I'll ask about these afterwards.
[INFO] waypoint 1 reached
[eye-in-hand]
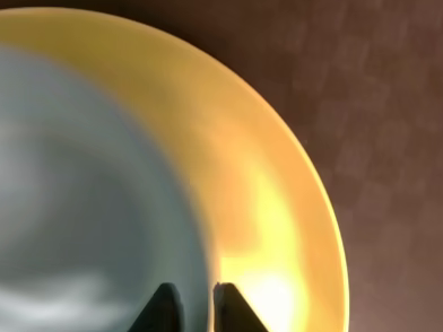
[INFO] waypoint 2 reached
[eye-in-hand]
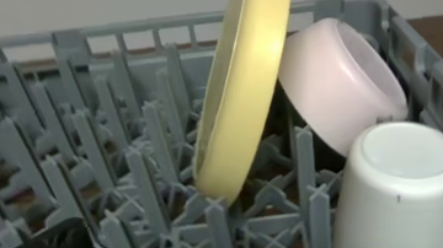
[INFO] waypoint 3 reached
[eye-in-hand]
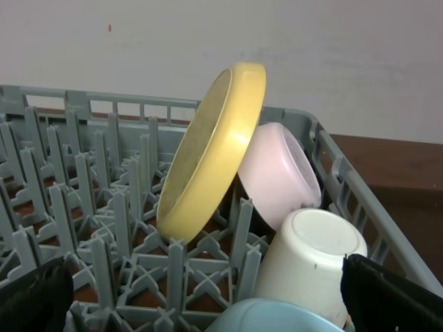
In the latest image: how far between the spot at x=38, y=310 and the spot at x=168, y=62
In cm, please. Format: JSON {"value_cm": 55}
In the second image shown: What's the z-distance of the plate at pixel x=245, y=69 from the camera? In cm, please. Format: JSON {"value_cm": 20}
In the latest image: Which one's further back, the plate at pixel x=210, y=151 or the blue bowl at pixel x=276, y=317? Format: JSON {"value": "plate"}
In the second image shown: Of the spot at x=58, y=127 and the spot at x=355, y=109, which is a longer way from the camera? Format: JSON {"value": "spot at x=58, y=127"}
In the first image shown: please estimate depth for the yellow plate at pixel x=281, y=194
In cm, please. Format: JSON {"value_cm": 13}
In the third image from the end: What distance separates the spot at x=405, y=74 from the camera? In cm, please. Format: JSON {"value_cm": 14}
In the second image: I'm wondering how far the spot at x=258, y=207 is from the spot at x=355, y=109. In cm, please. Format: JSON {"value_cm": 11}
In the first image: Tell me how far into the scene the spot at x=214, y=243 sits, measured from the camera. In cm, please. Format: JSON {"value_cm": 13}
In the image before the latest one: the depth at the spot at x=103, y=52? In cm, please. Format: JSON {"value_cm": 50}
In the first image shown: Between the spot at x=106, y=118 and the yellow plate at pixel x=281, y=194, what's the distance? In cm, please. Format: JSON {"value_cm": 6}
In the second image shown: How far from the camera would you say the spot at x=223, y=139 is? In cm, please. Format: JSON {"value_cm": 21}
